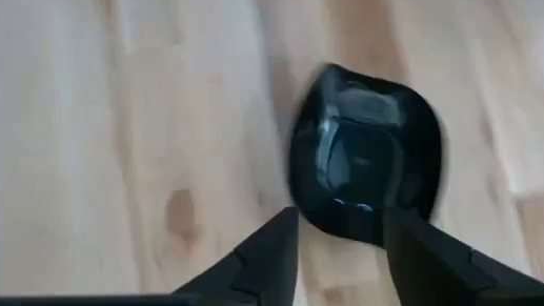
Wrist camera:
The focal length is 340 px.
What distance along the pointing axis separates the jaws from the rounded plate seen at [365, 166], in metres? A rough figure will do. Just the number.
0.07
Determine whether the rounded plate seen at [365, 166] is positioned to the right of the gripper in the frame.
yes
